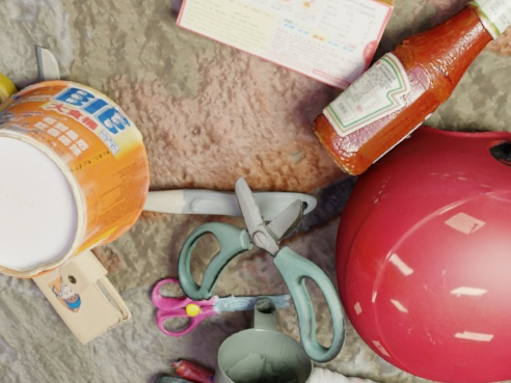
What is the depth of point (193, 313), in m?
0.889
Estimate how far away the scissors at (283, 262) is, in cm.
81.2
